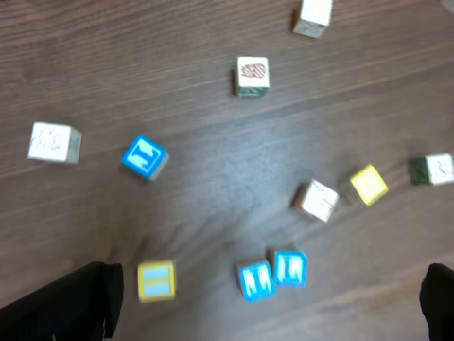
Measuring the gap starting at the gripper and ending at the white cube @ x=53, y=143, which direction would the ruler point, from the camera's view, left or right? Left
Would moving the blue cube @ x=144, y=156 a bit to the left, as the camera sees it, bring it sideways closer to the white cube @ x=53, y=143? Yes
